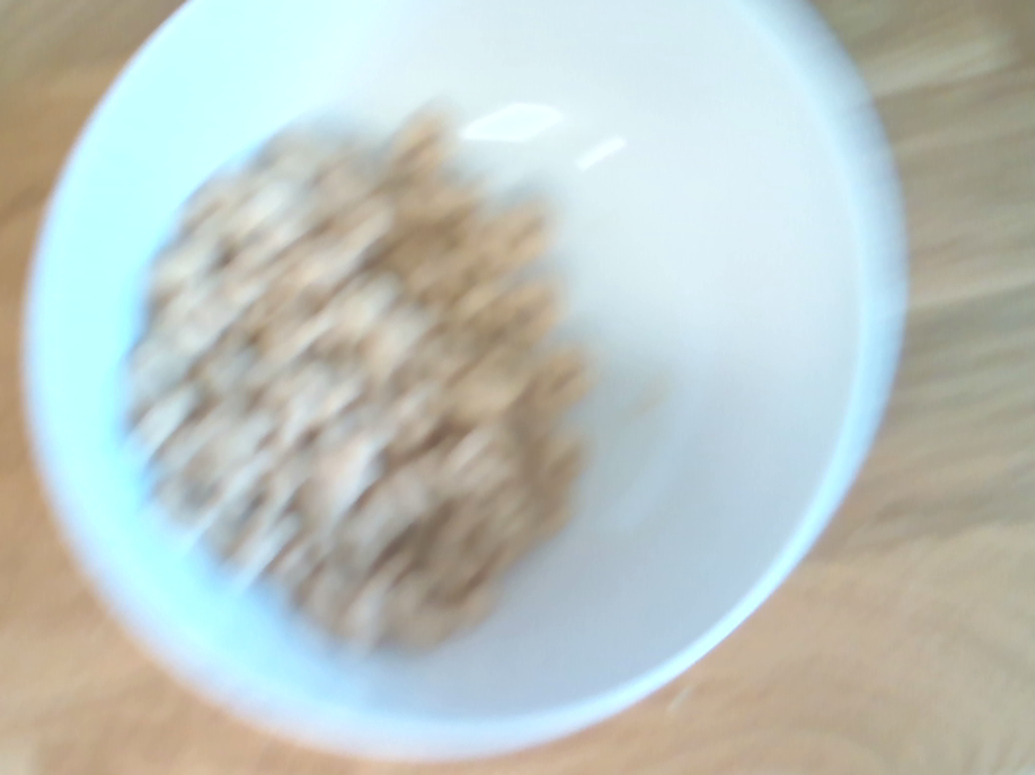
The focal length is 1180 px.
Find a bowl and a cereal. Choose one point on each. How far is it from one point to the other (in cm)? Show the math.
Bowl: at (723, 252), depth: about 25.2 cm
Cereal: at (360, 444), depth: about 24.7 cm
Offset across the image: about 8.7 cm
Depth offset = 25.2 - 24.7 = 0.5 cm
Total distance = sqrt(offset across the image^2 + depth offset^2) = sqrt(8.7^2 + 0.5^2) = 8.7 cm
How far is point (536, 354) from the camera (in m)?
0.262
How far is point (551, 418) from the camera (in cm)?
25.9
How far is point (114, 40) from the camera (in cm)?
29.6
